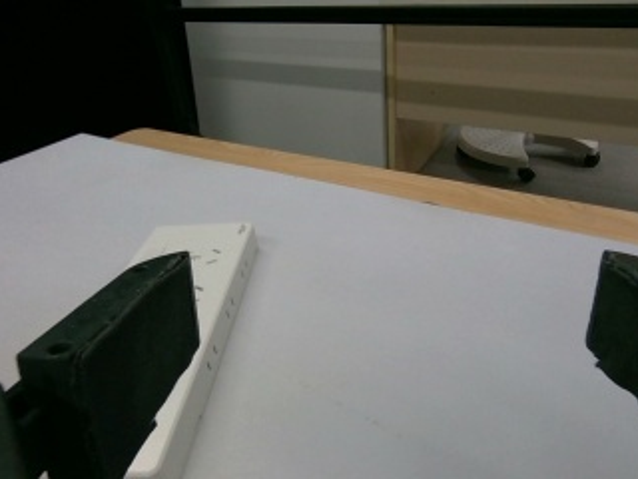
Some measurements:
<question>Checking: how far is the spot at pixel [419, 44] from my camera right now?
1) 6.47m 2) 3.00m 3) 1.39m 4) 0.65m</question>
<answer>3</answer>
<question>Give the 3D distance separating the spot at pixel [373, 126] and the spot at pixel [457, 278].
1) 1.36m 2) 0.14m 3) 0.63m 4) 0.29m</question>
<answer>1</answer>
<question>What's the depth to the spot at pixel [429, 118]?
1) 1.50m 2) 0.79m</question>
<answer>1</answer>
